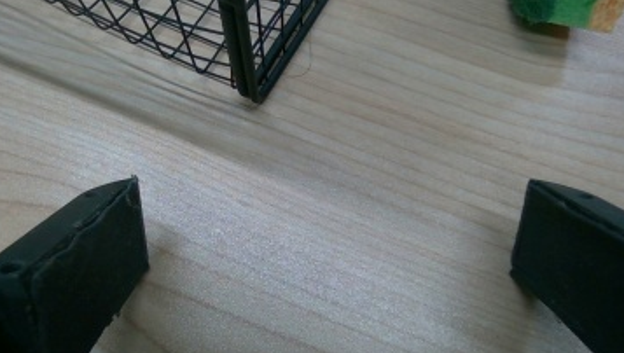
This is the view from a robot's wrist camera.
1. 20 cm: is point (x=528, y=290) farther than that from the camera? Return a boolean.
false
2. what depth is point (x=492, y=221) at
I need it in cm.
roughly 10.3 cm
3. how far away is point (x=528, y=290) from point (x=123, y=318)
I need it in cm.
roughly 9.9 cm
4. In terms of distance to the camera, which is greater: point (x=222, y=126) or point (x=123, y=318)?
point (x=222, y=126)
5. Can you tell how far point (x=513, y=179) is from the camera? I need it in cm.
roughly 10.9 cm
